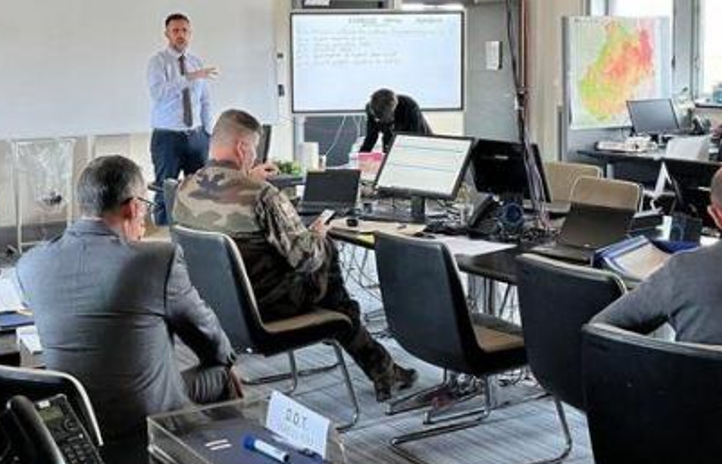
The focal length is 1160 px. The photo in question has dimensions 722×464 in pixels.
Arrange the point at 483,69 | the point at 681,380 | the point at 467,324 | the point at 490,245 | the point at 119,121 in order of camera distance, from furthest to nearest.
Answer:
the point at 483,69 > the point at 119,121 > the point at 490,245 > the point at 467,324 > the point at 681,380

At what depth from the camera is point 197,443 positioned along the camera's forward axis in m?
2.21

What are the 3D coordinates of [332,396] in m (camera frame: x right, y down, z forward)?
(-0.13, 0.73, 5.17)

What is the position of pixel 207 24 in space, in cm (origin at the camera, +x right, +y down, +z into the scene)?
(-123, -167, 923)

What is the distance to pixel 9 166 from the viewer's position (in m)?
8.96

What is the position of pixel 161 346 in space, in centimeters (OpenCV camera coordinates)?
(-51, 29, 294)

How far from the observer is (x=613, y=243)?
4451mm

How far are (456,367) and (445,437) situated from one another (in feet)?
1.86

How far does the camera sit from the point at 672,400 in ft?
8.71

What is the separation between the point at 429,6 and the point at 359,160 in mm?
4172

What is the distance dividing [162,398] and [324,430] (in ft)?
3.12

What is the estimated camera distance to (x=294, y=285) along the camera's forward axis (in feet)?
15.4

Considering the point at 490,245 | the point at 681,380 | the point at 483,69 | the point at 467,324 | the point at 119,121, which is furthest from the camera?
the point at 483,69

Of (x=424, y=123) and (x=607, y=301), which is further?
(x=424, y=123)

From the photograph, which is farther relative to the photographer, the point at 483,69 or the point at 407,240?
the point at 483,69

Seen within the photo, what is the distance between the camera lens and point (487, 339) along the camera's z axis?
4319mm

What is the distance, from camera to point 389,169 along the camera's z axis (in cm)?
593

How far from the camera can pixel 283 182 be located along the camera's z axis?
22.6ft

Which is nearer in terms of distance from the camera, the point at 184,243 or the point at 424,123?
the point at 184,243

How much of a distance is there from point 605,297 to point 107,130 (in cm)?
631

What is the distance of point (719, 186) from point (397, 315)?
1621 mm

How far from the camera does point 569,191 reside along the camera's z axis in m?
6.16

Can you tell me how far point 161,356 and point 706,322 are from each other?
4.51ft
